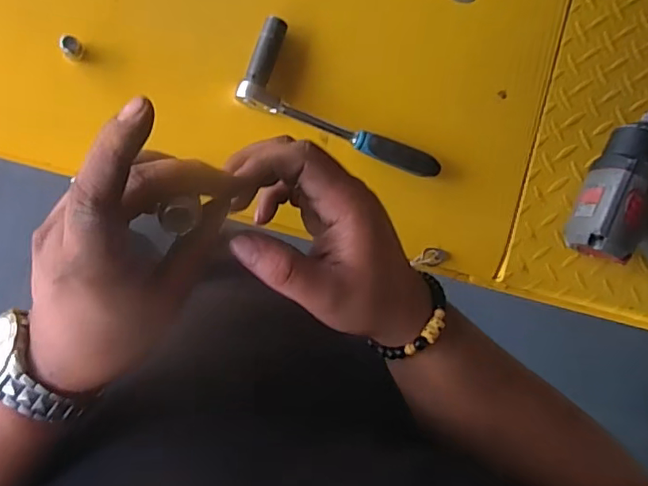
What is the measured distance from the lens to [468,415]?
1.129 feet

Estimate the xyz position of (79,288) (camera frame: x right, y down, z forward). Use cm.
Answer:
(-11.0, 2.0, 23.1)

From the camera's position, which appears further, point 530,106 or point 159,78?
point 530,106

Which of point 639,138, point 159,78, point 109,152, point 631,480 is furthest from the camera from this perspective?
point 639,138

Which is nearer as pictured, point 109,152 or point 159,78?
point 109,152

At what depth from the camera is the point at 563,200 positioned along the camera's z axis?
0.69 metres

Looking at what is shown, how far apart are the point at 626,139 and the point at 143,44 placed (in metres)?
0.57

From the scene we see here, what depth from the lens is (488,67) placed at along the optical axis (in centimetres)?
65.7

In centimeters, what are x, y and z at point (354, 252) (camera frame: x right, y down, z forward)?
(1.5, 0.5, 28.4)

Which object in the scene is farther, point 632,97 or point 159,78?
point 632,97

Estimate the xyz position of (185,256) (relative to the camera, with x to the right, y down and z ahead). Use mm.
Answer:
(-73, 7, 272)

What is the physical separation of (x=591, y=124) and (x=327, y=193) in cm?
54.5

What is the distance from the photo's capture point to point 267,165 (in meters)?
0.28

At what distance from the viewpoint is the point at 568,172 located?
68.8 cm

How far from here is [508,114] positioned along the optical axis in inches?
26.35

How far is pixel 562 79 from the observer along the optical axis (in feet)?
2.24

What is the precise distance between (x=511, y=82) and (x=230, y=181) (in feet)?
1.66

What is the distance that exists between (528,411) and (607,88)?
1.680ft

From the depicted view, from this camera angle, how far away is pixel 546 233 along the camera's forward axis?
68.4cm

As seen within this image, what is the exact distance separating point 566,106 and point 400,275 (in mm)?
492

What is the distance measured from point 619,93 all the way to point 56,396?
2.365 ft

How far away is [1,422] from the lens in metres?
0.26

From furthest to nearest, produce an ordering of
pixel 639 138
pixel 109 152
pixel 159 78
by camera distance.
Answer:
1. pixel 639 138
2. pixel 159 78
3. pixel 109 152
